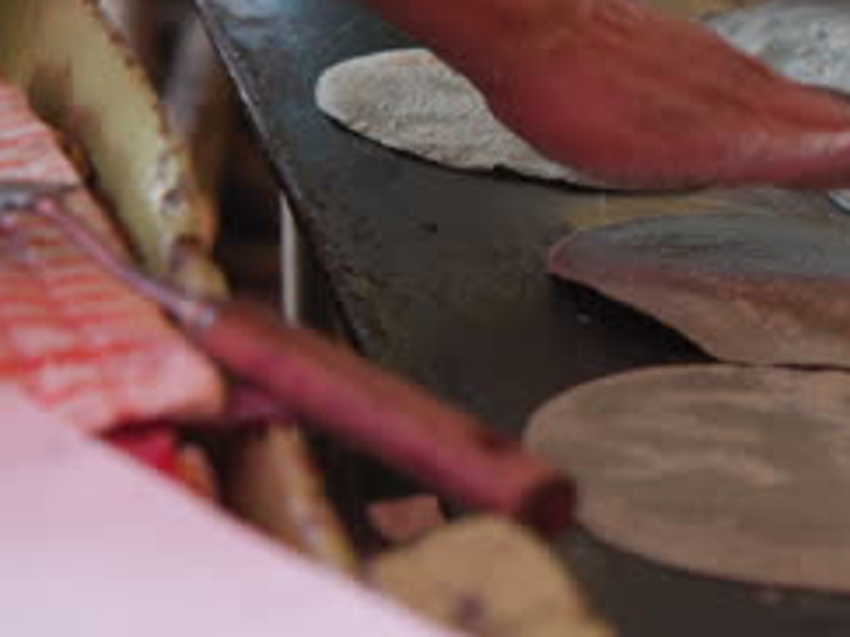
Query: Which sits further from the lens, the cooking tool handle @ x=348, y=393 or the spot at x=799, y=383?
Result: the spot at x=799, y=383
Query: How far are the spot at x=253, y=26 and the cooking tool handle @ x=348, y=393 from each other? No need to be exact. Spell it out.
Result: twenty-five inches
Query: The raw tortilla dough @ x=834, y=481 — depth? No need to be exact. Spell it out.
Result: thirty-six inches
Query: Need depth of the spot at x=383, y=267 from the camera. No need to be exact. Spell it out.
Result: forty-two inches
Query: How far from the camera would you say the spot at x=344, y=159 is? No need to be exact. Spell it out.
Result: forty-six inches
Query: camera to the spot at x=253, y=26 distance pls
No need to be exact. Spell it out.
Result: fifty-three inches
